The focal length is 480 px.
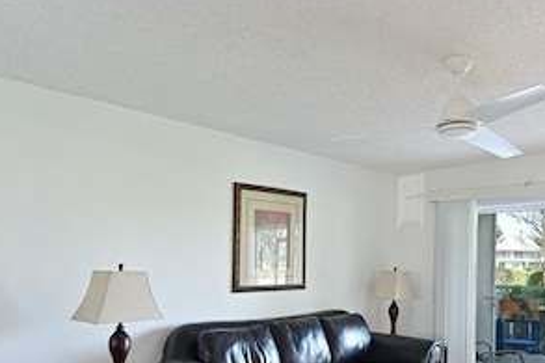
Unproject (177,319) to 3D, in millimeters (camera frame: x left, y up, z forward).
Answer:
(669, -1022, 3508)

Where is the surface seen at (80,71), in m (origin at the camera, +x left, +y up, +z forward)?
(1.00, 0.56, 2.91)

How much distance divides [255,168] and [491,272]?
253cm

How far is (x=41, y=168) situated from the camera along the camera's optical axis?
314 cm

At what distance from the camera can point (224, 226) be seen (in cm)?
386

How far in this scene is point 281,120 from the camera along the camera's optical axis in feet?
11.5

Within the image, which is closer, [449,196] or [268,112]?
[268,112]

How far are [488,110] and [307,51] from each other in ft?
2.93

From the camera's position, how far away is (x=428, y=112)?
3128mm

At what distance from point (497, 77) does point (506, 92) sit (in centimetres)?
23

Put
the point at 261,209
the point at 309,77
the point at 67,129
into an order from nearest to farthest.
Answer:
the point at 309,77 < the point at 67,129 < the point at 261,209

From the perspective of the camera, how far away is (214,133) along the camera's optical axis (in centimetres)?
390

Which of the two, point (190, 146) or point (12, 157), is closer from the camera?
point (12, 157)

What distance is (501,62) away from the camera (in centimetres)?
232

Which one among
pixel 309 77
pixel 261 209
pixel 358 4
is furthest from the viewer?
pixel 261 209

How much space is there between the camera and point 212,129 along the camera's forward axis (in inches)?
152

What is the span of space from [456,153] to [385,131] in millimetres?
949

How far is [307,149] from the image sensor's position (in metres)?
4.33

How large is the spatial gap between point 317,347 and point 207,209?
139 cm

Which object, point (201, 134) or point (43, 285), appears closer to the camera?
point (43, 285)

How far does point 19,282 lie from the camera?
295 cm

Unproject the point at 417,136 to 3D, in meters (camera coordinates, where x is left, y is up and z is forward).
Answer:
(-1.16, 0.34, 3.70)

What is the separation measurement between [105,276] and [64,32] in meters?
1.22
